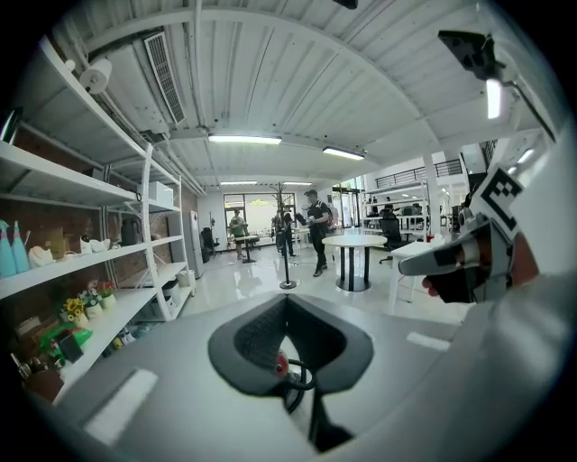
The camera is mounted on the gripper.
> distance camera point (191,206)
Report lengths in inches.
159.5 inches.
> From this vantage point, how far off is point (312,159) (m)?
3.521 meters.
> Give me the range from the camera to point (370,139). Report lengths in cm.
241.4 centimeters.
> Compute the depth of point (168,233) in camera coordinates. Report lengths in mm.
2272 millimeters.
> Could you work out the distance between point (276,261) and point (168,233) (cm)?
263.8 centimeters.
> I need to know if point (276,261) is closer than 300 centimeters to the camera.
No.
